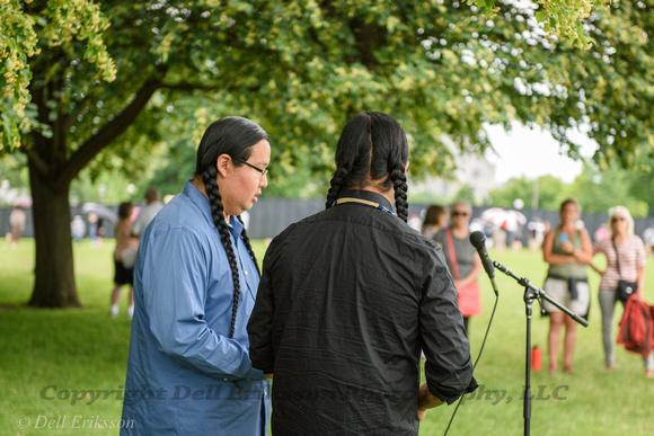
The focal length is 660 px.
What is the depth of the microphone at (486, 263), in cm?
348.2
